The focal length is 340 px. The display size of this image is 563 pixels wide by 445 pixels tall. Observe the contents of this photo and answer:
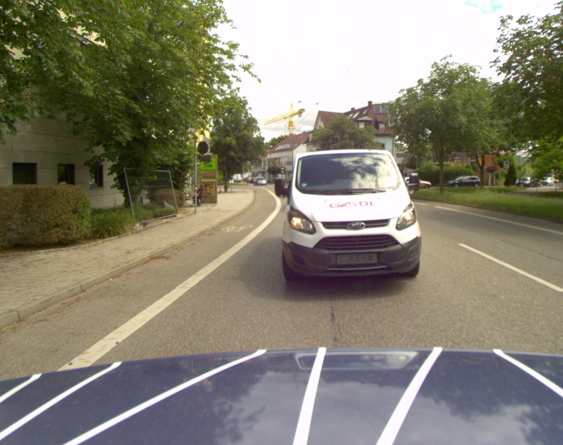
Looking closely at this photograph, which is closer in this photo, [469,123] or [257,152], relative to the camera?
[469,123]

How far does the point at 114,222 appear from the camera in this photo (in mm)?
10433

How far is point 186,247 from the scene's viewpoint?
9.37m

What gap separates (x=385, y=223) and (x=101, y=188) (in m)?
12.7

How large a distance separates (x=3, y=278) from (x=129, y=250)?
8.08 feet

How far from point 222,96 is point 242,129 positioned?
19798mm

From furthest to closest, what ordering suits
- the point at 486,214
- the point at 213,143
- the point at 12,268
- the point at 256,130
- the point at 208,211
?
the point at 213,143 > the point at 256,130 > the point at 208,211 > the point at 486,214 > the point at 12,268

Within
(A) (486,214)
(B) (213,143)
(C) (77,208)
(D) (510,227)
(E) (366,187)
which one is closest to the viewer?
(E) (366,187)

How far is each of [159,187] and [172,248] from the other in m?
9.39

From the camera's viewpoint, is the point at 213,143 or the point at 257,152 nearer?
the point at 257,152

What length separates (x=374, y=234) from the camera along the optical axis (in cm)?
423

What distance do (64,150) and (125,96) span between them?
306 cm

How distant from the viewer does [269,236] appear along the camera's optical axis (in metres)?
10.0

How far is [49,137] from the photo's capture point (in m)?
11.2

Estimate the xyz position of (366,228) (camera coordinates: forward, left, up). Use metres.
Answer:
(4.25, -1.10, -0.07)

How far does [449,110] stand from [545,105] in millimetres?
9506

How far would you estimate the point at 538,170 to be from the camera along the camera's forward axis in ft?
63.6

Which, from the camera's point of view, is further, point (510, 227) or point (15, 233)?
point (510, 227)

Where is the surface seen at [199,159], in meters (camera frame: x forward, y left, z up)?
(17.47, 3.96, 3.21)

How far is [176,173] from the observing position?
16819mm

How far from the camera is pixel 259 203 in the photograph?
72.5 feet

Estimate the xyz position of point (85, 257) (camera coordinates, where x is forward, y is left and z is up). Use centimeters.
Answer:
(844, 428, -70)

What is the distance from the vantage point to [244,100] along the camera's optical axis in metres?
34.3
